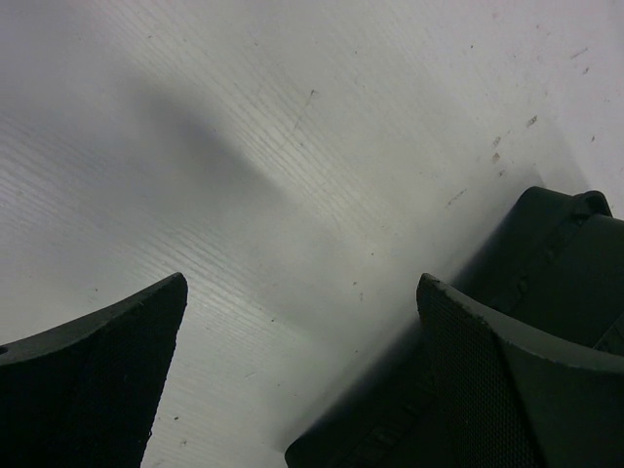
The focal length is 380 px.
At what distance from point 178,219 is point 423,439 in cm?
19.1

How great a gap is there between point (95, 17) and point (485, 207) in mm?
254

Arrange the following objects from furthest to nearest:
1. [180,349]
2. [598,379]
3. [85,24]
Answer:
[180,349] > [85,24] > [598,379]

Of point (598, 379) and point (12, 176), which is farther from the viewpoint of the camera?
point (12, 176)

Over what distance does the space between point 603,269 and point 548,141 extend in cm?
11.0

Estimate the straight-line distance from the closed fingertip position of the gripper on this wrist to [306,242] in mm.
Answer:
84

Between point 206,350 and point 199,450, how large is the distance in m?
0.08

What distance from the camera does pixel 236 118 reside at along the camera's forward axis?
191mm

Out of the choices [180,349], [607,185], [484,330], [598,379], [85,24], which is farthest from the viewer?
[607,185]

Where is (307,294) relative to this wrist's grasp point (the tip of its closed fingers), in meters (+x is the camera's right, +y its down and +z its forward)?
(0.001, 0.012, 0.094)

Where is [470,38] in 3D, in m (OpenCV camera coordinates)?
(0.091, -0.119, 0.225)

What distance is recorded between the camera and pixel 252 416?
10.21 inches

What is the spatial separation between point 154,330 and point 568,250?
9.30 inches

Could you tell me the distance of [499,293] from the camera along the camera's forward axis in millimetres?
241

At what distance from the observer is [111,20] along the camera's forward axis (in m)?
0.16

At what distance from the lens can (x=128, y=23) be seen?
161 mm

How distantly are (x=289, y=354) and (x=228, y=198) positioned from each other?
0.12 m

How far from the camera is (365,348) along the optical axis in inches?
10.91

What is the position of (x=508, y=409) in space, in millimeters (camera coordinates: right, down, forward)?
(37, 33, 73)

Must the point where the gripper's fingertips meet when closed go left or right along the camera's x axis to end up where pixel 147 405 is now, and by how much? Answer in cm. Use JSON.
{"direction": "left", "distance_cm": 4.6}

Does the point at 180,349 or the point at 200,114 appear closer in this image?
the point at 200,114

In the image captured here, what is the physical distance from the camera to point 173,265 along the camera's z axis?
0.669 feet

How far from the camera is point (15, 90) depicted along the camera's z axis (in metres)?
0.15

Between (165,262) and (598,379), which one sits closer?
(598,379)

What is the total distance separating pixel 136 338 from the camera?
0.11 metres

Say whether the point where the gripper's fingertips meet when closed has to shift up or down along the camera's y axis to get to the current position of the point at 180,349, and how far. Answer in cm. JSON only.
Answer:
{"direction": "down", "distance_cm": 4.2}

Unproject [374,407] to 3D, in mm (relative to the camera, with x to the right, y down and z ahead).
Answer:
(38, 115, 256)
